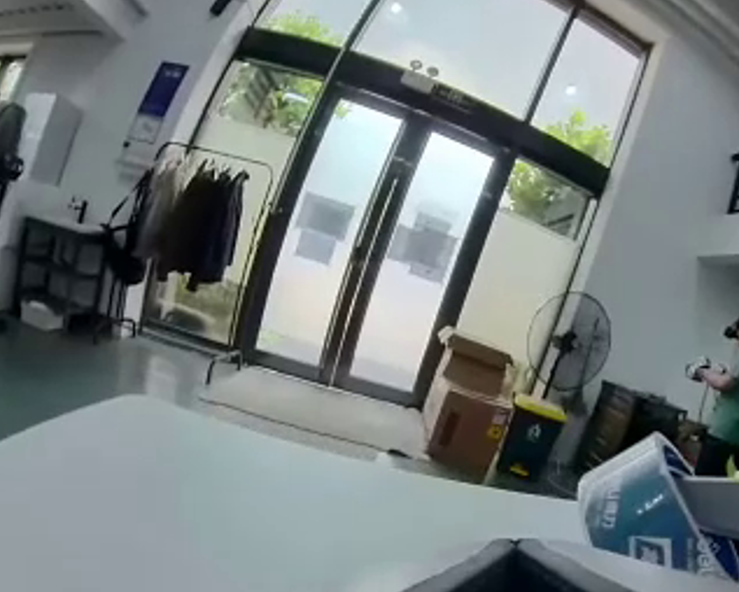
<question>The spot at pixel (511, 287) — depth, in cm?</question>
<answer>287.2 cm</answer>
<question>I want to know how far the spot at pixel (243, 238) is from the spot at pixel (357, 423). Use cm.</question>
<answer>167.4 cm</answer>
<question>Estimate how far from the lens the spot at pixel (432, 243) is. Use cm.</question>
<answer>294.6 cm</answer>
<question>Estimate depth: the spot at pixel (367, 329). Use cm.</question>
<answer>300.4 cm</answer>
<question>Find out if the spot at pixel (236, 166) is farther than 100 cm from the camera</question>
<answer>yes</answer>
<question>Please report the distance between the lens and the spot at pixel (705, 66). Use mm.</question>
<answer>2369 mm</answer>
